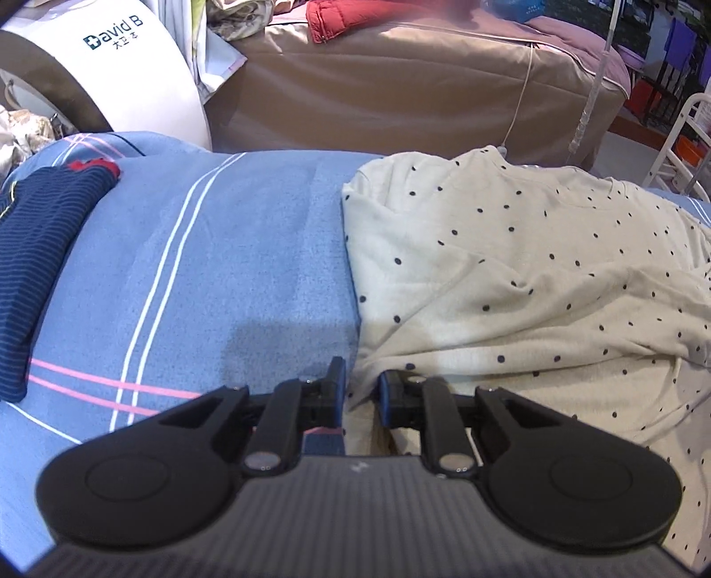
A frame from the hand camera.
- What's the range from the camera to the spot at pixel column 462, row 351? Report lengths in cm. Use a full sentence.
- From the viewpoint of this photo, the spot at pixel column 462, row 351 is 15.6 cm away.
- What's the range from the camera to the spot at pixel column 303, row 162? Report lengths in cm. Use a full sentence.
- From the viewpoint of this photo, the spot at pixel column 303, row 162 is 25.7 cm away.
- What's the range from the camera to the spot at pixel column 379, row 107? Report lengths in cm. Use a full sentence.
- From the viewpoint of this photo, the spot at pixel column 379, row 107 is 77.7 cm away.
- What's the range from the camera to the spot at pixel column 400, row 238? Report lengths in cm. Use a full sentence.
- From the viewpoint of this photo, the spot at pixel column 400, row 238 is 19.5 cm away.
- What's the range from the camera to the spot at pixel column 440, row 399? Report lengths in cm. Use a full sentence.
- From the viewpoint of this photo, the spot at pixel column 440, row 399 is 9.0 cm away.
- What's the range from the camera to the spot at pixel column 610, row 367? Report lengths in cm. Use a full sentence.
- From the viewpoint of this photo, the spot at pixel column 610, row 367 is 16.3 cm away.
